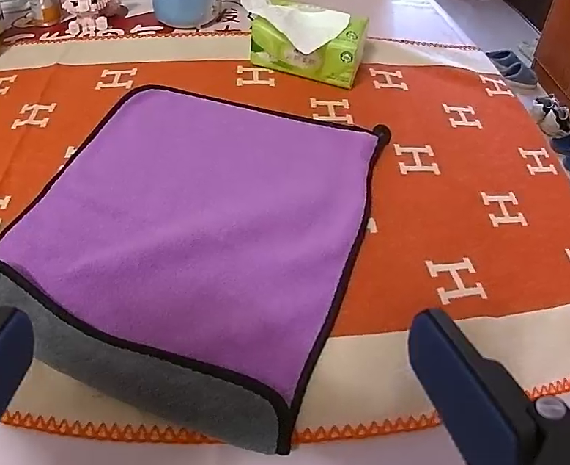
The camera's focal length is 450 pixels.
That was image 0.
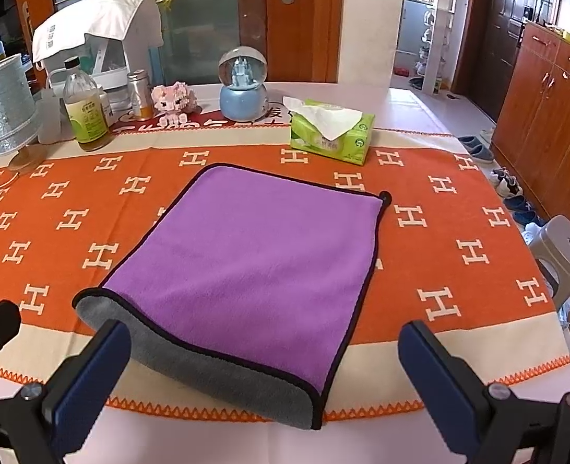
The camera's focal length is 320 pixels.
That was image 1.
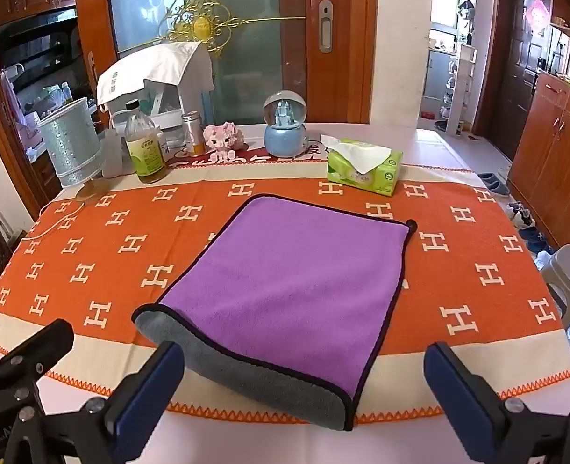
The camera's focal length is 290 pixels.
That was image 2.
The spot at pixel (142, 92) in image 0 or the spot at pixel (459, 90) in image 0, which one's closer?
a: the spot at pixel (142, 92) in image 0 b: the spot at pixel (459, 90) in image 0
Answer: a: the spot at pixel (142, 92) in image 0
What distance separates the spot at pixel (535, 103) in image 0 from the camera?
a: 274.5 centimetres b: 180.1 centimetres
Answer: b: 180.1 centimetres
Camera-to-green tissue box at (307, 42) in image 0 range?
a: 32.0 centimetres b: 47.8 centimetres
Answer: b: 47.8 centimetres
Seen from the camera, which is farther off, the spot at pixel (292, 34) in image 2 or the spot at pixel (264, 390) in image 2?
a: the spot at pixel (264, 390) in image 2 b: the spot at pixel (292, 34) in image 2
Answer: b: the spot at pixel (292, 34) in image 2
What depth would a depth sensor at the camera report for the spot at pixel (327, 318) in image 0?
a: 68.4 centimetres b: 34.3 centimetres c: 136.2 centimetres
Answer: b: 34.3 centimetres
